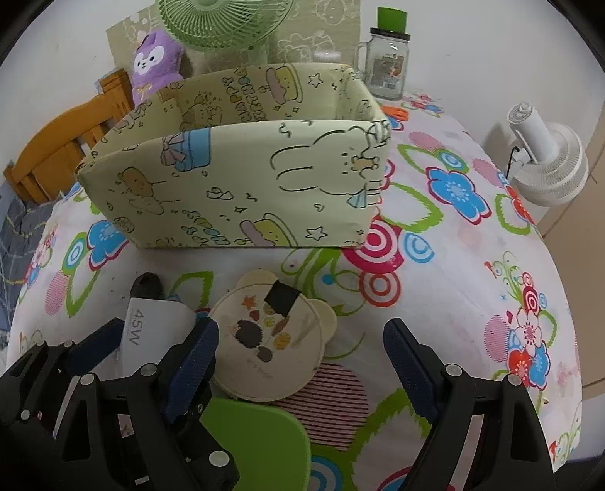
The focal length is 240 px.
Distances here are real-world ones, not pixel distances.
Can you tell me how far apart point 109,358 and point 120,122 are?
0.19 metres

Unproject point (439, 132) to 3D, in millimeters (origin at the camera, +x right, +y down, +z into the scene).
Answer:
(210, -177, 291)

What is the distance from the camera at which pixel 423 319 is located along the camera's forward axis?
138 mm

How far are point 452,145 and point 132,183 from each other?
0.37m

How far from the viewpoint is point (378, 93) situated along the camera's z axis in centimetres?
35.9

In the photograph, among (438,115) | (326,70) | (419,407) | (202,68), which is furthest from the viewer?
(202,68)

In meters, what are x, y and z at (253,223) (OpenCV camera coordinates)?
(-0.030, -0.013, 0.144)

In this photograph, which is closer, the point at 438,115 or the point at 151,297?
the point at 151,297

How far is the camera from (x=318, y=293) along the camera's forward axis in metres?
0.15

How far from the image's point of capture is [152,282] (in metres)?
0.16

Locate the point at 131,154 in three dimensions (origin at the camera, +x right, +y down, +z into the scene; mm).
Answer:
(-89, -49, 94)

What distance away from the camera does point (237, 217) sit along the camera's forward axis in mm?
138

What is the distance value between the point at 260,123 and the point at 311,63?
0.495 feet

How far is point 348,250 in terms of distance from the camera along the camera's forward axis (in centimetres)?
17.1

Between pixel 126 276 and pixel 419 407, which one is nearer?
pixel 419 407

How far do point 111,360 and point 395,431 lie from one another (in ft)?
0.66

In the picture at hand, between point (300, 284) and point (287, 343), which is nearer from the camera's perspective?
point (287, 343)

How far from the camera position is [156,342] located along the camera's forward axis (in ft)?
0.35

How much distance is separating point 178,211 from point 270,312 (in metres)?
0.09

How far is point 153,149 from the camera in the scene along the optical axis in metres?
0.09

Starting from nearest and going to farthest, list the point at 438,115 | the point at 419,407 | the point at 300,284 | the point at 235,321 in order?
1. the point at 419,407
2. the point at 235,321
3. the point at 300,284
4. the point at 438,115

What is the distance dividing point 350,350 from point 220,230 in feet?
0.37

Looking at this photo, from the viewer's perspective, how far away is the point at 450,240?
17.4 centimetres
